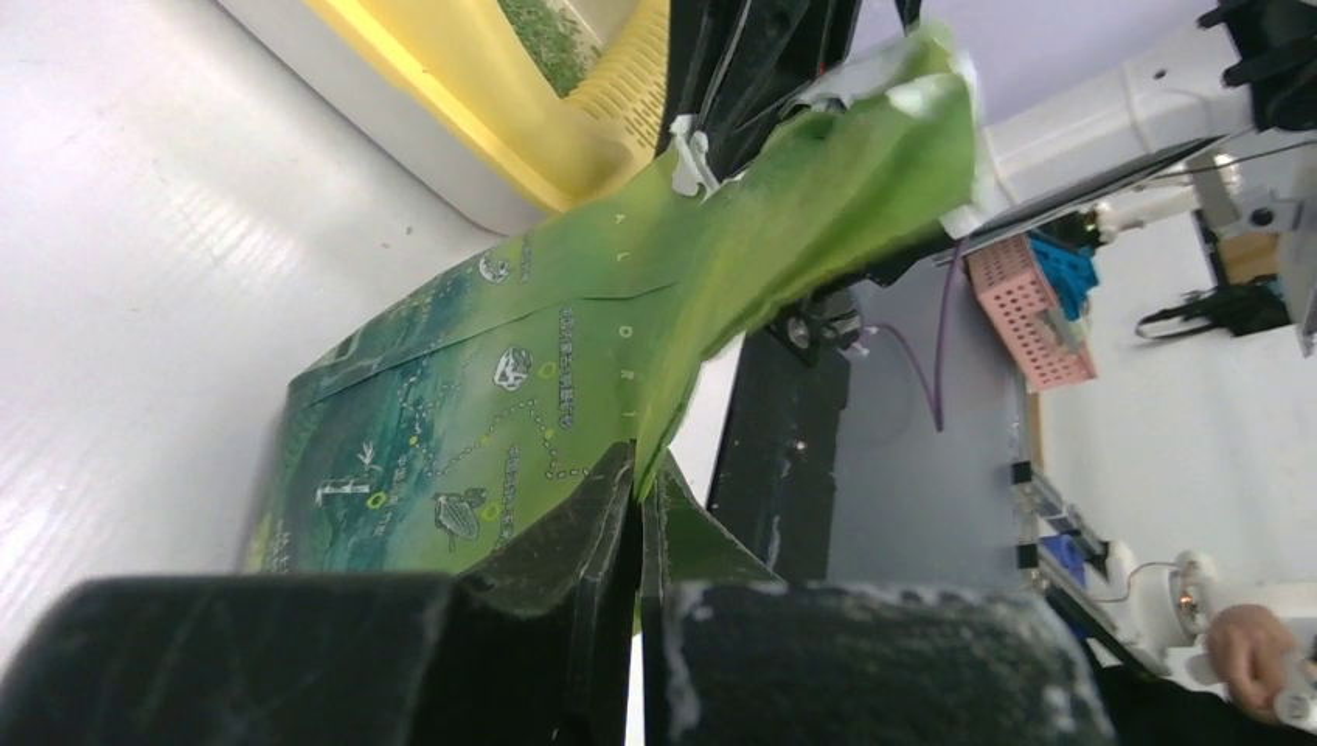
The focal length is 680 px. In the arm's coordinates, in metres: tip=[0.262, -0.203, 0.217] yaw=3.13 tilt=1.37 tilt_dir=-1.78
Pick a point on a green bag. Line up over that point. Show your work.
Green bag: at (524, 366)
Spot straight below the gripper: (331, 556)
Offset right in the image ~ -0.008 m (as if seen from straight overhead; perspective puts the point's pixel right of the landing spot)
Offset up in the image ~ 0.033 m
Image right, in the arm's axes = (cos(yaw), sin(yaw)) = (cos(3.13), sin(3.13)) = (-1.000, 0.012)
Image up, in the arm's axes = (-sin(yaw), cos(yaw)) = (-0.012, -1.000)
Move = offset right * image right + offset up * image up = -0.008 * (-1.000, 0.012) + 0.033 * (-0.012, -1.000) = (0.008, -0.033) m
Target = tip + move = (0.262, -0.203) + (0.008, -0.033) = (0.270, -0.236) m
Length of the move = sqrt(0.008**2 + (-0.033)**2) = 0.034 m
Lined up already (within 0.02 m)? 0.034 >= 0.02, so no
